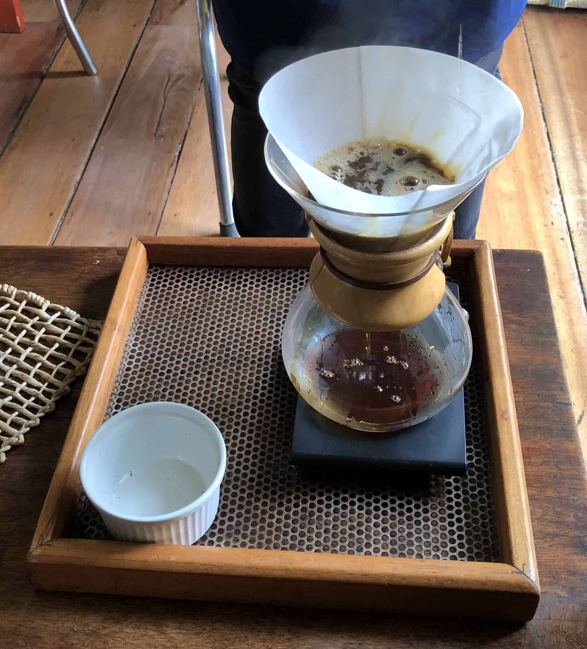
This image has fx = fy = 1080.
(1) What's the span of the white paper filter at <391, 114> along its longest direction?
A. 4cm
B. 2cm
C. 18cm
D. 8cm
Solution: C. 18cm
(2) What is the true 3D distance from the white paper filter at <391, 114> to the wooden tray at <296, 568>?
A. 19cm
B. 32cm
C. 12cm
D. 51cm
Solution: B. 32cm
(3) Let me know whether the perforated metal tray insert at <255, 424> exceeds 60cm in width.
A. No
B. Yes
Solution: A. No
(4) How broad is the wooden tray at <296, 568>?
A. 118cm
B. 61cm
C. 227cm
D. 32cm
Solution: D. 32cm
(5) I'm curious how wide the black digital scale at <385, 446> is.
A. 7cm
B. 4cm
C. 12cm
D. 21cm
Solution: C. 12cm
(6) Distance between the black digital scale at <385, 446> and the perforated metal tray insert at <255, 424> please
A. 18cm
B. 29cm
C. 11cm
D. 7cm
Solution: C. 11cm
